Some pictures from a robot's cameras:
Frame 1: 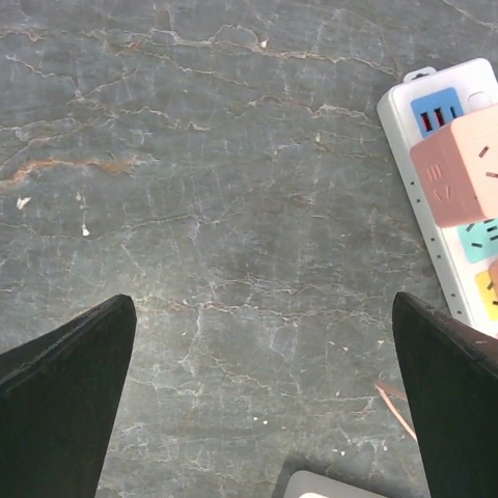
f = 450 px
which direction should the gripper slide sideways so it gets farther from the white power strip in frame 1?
left
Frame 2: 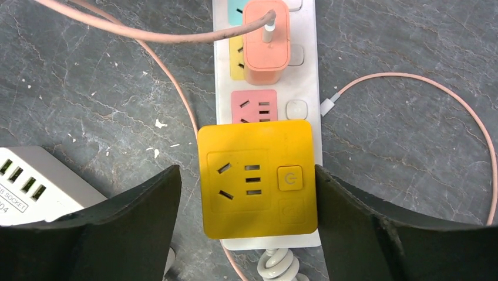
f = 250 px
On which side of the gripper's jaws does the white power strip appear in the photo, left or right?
left
